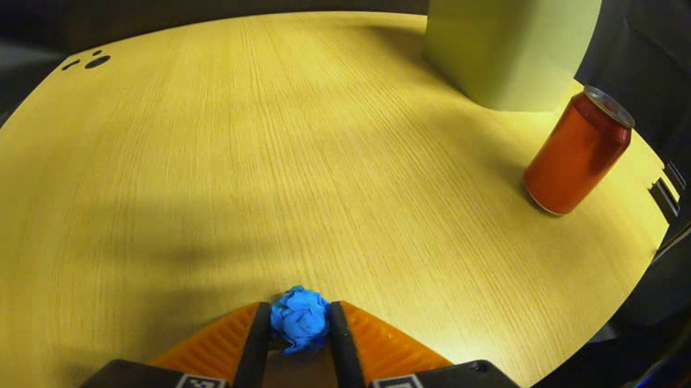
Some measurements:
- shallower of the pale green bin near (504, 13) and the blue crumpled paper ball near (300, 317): The blue crumpled paper ball
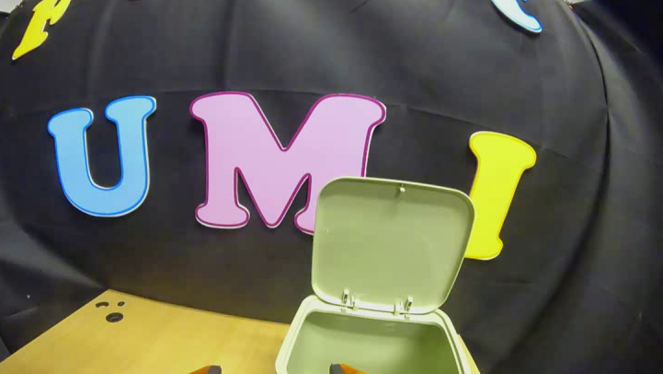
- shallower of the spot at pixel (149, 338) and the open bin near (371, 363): The open bin near (371, 363)
